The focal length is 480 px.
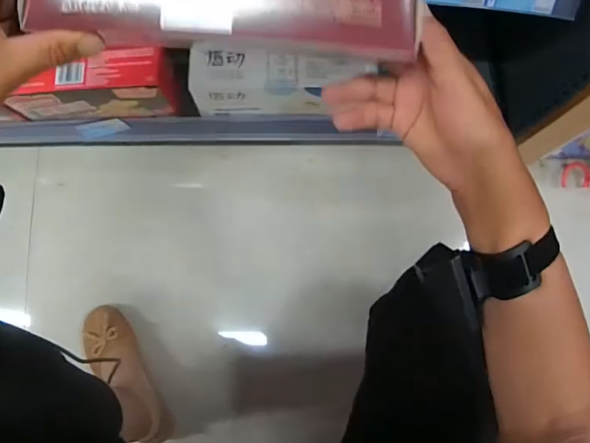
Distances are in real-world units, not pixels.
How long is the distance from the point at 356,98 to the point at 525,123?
45.3cm

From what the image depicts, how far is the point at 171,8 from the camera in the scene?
0.758 ft

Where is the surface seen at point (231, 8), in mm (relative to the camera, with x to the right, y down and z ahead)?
(-31, -113, 234)

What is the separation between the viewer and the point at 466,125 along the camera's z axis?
11.62 inches

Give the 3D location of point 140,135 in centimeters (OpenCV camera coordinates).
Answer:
(-22.3, -12.4, 65.9)

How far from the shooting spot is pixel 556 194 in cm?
85.1

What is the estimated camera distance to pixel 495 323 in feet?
1.131

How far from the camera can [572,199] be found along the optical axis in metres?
0.859

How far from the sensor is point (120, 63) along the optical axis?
1.700ft

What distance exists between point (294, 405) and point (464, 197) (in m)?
0.569

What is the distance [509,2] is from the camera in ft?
1.357

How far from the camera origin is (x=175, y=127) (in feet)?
2.148

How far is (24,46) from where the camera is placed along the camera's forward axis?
0.731 ft

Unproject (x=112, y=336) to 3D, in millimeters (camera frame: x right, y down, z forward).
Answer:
(-282, 189, 705)
